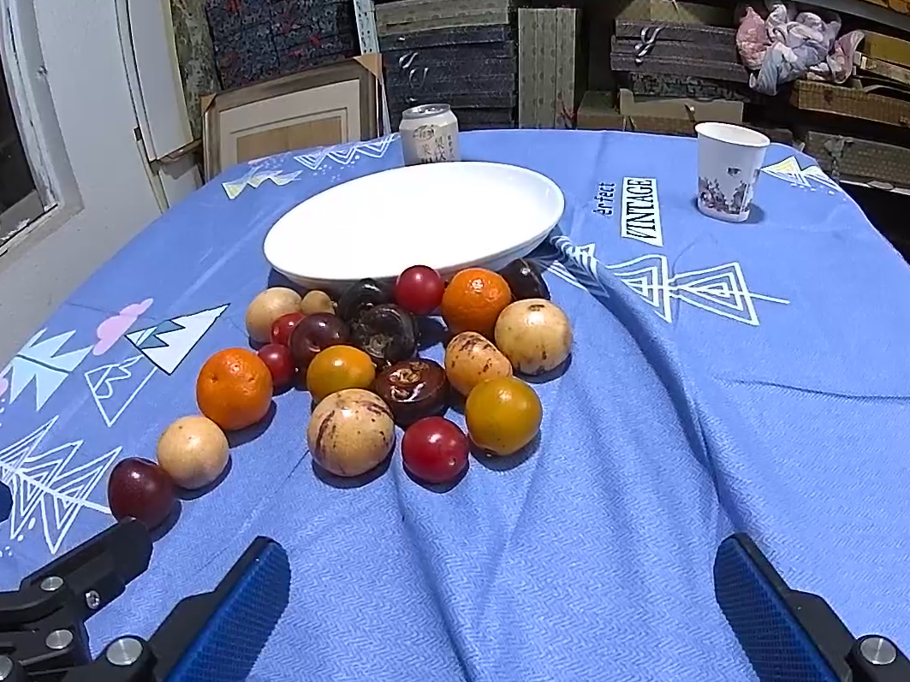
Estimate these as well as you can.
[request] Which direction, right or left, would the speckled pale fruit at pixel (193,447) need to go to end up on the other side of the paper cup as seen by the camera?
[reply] right
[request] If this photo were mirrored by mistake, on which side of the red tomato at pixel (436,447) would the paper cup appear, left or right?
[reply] left
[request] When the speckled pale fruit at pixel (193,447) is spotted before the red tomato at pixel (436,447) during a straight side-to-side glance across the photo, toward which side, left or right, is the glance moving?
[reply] right
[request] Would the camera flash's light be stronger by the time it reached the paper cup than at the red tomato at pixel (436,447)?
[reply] no
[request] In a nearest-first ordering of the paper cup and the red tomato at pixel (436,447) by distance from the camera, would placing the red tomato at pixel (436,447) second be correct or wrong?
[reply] wrong
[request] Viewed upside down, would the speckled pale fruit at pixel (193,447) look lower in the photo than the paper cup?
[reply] no
